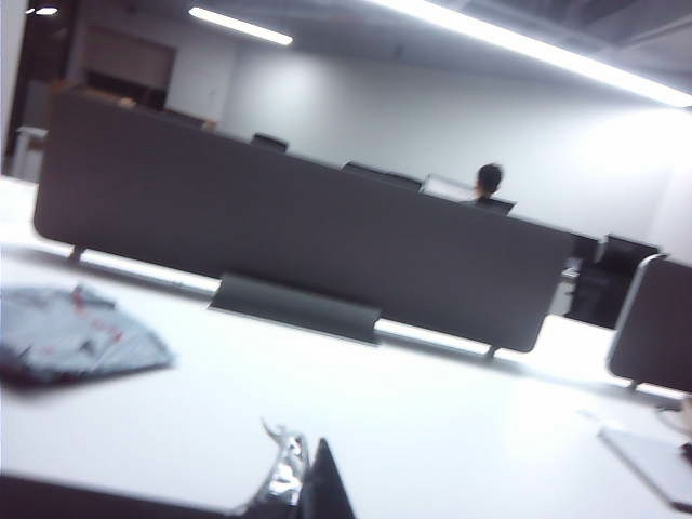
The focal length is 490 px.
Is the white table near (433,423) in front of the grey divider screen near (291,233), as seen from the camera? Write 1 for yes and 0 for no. 1
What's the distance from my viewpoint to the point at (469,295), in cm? 120.3cm, roughly.
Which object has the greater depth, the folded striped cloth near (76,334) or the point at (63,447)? The folded striped cloth near (76,334) is farther.
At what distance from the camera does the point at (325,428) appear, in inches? Estimated at 27.4in.
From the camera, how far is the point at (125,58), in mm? I'd say 6207mm.
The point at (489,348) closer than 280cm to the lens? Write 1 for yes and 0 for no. 1
